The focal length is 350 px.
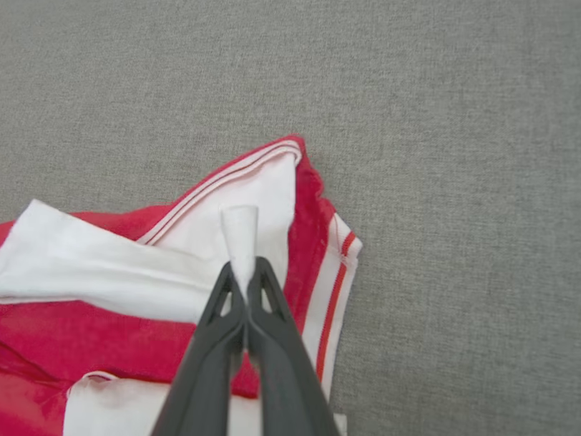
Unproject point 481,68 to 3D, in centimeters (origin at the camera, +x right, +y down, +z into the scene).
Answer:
(9.2, -7.3, 18.8)

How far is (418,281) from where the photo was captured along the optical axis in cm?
16.1

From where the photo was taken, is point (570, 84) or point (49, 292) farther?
point (570, 84)

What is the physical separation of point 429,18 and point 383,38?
0.083 feet

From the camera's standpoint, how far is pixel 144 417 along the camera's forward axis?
0.457 ft

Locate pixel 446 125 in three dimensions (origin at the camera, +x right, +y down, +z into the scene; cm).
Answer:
(7.3, -4.4, 18.0)

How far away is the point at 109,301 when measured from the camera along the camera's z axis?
129 mm

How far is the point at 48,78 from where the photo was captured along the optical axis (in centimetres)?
25.7

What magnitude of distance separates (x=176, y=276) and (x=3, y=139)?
0.748 feet

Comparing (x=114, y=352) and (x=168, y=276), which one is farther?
(x=114, y=352)

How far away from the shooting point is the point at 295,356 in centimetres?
6.8

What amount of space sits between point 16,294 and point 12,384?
3.46 inches

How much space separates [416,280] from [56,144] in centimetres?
24.4

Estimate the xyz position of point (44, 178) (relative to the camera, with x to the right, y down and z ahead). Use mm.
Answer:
(-170, -28, 224)

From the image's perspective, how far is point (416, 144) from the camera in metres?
0.180

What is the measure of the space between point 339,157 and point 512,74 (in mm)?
90

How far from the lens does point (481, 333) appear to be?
15.2cm

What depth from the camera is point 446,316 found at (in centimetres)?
15.6

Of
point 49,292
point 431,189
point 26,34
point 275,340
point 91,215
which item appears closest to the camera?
point 275,340

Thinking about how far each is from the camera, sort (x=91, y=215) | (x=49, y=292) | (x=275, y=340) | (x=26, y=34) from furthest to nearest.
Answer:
1. (x=26, y=34)
2. (x=91, y=215)
3. (x=49, y=292)
4. (x=275, y=340)

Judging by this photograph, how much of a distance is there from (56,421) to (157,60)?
228mm

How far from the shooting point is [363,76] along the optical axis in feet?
0.649

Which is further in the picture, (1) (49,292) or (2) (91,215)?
(2) (91,215)
